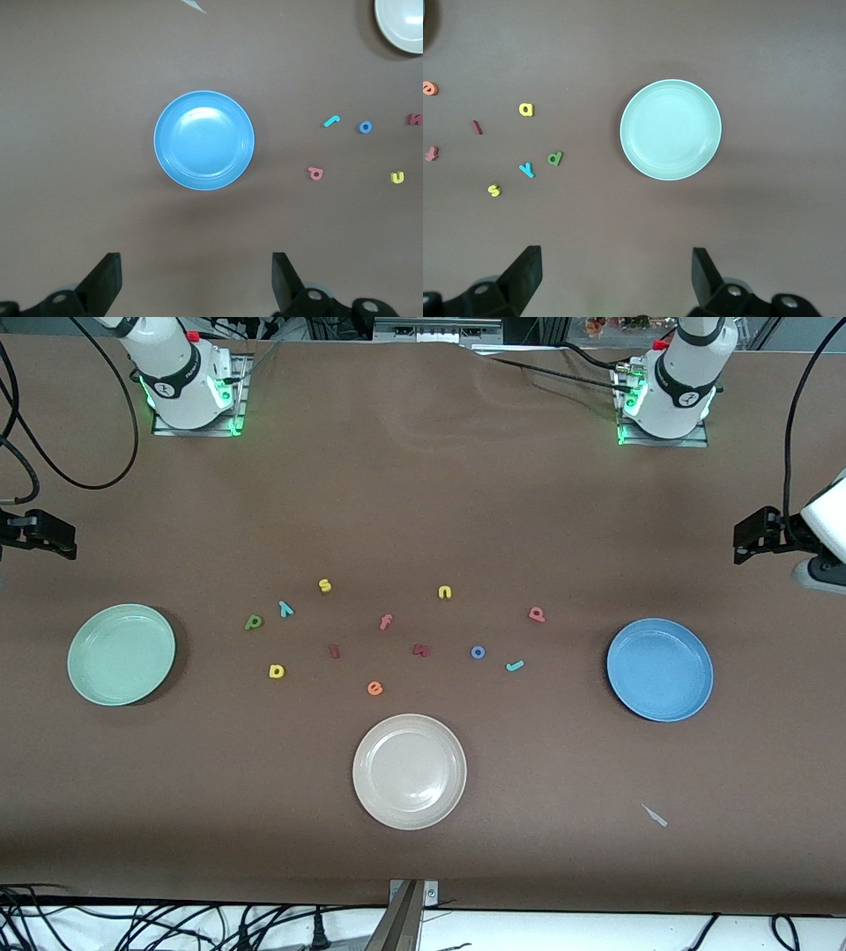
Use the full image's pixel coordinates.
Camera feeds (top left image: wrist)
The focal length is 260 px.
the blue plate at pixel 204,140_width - 20 cm.
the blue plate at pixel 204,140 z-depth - 52 cm.
